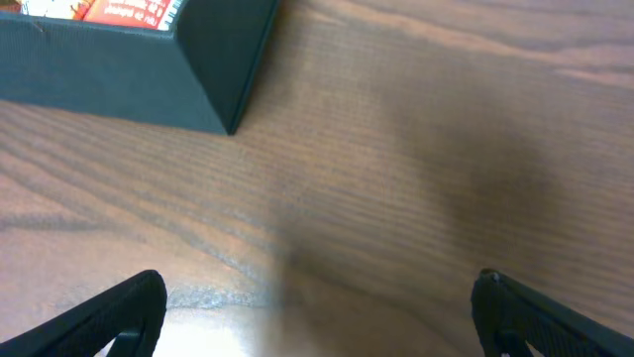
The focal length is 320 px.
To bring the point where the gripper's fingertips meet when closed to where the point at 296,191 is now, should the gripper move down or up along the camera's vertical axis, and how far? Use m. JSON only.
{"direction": "up", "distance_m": 0.027}

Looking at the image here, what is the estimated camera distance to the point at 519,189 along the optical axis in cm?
17.3

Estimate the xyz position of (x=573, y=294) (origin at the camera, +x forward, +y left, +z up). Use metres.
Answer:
(0.152, -0.124, -0.056)

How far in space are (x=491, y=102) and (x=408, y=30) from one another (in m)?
0.07

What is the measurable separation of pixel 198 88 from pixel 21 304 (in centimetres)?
14.0

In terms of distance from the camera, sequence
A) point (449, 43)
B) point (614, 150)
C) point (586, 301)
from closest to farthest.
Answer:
point (586, 301), point (614, 150), point (449, 43)

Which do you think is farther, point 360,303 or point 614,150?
point 614,150

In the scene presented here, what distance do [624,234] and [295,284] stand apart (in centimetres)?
16.9

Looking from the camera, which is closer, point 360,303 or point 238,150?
point 360,303

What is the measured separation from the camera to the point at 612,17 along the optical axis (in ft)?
0.72

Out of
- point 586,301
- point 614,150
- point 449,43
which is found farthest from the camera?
point 449,43

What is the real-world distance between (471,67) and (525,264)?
0.12 metres

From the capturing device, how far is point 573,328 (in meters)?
0.06

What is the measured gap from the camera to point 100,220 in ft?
0.57

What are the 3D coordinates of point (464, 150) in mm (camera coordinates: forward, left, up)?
(184, -86, 15)

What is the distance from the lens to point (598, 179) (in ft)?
0.57

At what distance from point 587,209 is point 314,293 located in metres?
0.15

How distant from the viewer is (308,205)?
0.17 meters

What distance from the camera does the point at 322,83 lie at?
206 mm

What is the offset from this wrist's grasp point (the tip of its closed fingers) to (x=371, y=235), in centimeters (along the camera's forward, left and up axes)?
(7.2, -3.0, 0.5)

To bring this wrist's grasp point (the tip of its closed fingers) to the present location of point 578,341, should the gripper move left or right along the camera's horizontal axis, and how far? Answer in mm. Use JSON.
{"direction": "right", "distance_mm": 49}

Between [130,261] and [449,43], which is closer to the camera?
[130,261]

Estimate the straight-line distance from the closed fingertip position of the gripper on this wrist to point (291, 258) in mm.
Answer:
70

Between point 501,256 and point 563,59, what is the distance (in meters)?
0.14

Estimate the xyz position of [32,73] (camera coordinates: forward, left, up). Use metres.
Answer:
(0.169, 0.149, 0.055)

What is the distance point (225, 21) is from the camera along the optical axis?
0.532 ft

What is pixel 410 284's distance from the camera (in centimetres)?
15.6
